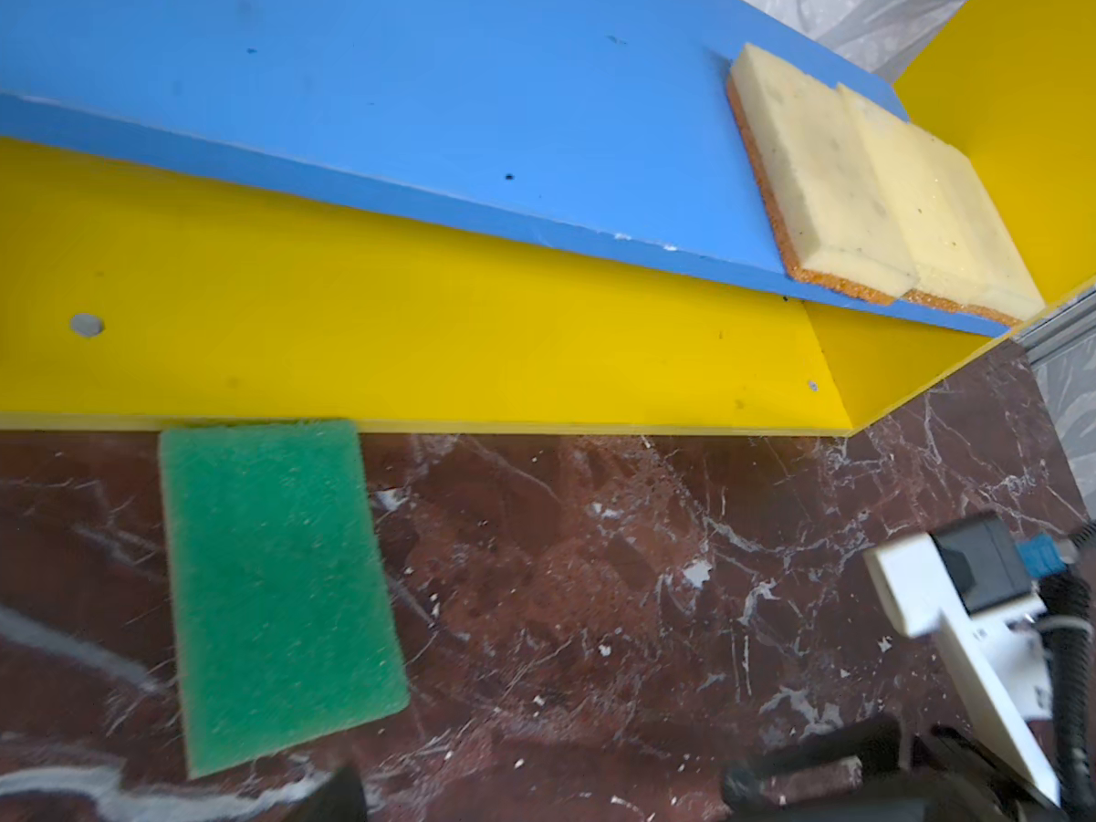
<question>Turned upside down by a half turn, would the image show the green sponge at x=288, y=648 in its right half?</question>
<answer>Yes.</answer>
<question>To push the green sponge at x=288, y=648 aside, should the gripper travel along the left or right part of the frame?</question>
<answer>Left.</answer>
